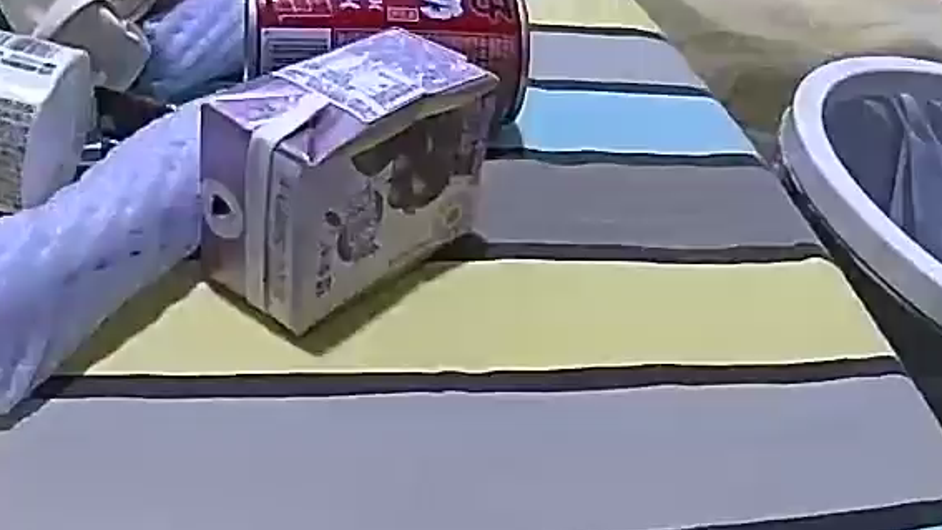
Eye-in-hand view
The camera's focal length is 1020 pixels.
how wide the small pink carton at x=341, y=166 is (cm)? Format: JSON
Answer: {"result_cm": 8}
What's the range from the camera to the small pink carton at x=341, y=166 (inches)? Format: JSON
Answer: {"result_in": 9}
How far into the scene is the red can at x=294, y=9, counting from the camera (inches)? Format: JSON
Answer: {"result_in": 11}
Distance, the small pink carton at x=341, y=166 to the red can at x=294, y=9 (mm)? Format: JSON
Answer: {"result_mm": 90}
